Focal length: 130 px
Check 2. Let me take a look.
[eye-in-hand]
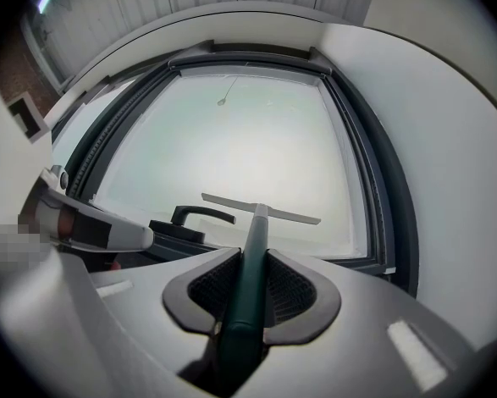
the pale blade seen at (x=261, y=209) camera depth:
161 millimeters.
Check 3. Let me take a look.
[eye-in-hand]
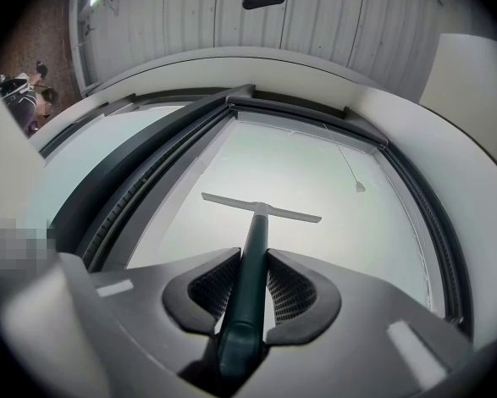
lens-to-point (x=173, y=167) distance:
255 millimeters.
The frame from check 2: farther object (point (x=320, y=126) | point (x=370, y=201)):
Point (x=320, y=126).
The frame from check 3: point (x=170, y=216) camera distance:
236 millimeters.
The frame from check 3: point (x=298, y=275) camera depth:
63 millimeters.
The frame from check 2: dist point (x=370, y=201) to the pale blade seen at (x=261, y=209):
235 millimeters.
